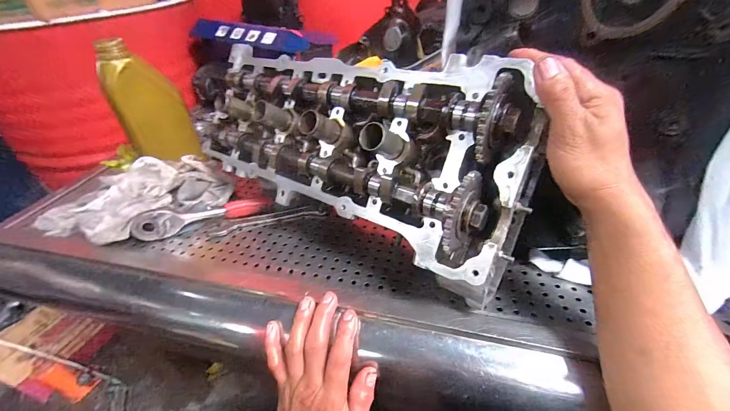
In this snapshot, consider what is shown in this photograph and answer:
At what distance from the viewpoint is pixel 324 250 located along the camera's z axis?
0.424 meters

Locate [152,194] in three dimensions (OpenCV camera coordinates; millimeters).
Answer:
(-310, -16, 459)

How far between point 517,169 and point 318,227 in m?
0.291

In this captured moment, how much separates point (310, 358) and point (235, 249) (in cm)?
19.3

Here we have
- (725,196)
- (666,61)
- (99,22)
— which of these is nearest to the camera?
(725,196)

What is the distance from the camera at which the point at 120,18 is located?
26.50 inches

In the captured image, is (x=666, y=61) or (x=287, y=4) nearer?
(x=666, y=61)

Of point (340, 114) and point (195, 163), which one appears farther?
point (195, 163)

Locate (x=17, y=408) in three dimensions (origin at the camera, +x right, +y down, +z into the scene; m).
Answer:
(-0.996, 0.581, 0.901)

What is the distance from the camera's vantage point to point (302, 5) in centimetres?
87.2

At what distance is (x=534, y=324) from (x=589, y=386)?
6.3cm

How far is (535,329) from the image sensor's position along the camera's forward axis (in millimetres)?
312

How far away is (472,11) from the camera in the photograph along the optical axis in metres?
0.337

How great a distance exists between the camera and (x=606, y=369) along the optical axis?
0.839 feet

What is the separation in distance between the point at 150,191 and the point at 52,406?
0.910m

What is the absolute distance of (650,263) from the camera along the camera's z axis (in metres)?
0.231

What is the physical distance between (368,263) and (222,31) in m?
0.673

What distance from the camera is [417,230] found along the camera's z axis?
306mm

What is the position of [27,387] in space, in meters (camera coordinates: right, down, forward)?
(-0.930, 0.500, 0.865)

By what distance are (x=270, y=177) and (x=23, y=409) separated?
114.4cm

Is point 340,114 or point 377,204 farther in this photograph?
point 340,114

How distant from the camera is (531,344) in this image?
29.4cm

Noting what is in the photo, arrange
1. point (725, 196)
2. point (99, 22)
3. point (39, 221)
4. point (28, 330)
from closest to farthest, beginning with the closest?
point (725, 196) < point (39, 221) < point (99, 22) < point (28, 330)
